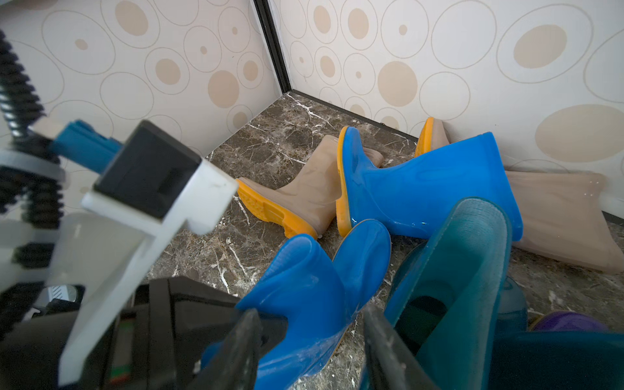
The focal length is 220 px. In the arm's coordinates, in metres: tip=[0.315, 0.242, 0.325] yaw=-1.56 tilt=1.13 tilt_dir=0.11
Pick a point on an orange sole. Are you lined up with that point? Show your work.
Orange sole: at (263, 207)
Where the gripper would land, going straight down: (349, 359)
Gap right in the image: about -0.151 m
Gap up in the image: about 0.238 m
Image right, in the arm's axes = (cos(yaw), sin(yaw)) = (cos(-1.56), sin(-1.56)) = (0.011, -1.000)
Image up, in the arm's axes = (-sin(yaw), cos(yaw)) = (1.000, 0.011)
Move = gap right * image right + gap up * image up = -0.151 * (0.011, -1.000) + 0.238 * (1.000, 0.011) = (0.236, 0.154) m
Goal = tip + move = (0.315, 0.242) + (0.236, 0.154) = (0.551, 0.396) m
Length of the move = sqrt(0.236^2 + 0.154^2) = 0.282 m
Lined up (within 0.02 m)? 0.282 >= 0.02, so no
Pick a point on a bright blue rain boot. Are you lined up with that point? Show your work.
Bright blue rain boot: at (408, 195)
Where the gripper would land, going straight down: (349, 359)
Gap right in the image: about 0.127 m
Gap up in the image: about 0.216 m
Image right, in the arm's axes = (cos(yaw), sin(yaw)) = (cos(-1.56), sin(-1.56)) = (0.011, -1.000)
Image up, in the arm's axes = (-sin(yaw), cos(yaw)) = (1.000, 0.011)
Move = gap right * image right + gap up * image up = 0.127 * (0.011, -1.000) + 0.216 * (1.000, 0.011) = (0.217, -0.125) m
Goal = tip + move = (0.315, 0.242) + (0.217, -0.125) = (0.532, 0.117) m
Length of the move = sqrt(0.217^2 + (-0.125)^2) = 0.250 m
Lined up (within 0.02 m)? 0.250 >= 0.02, so no
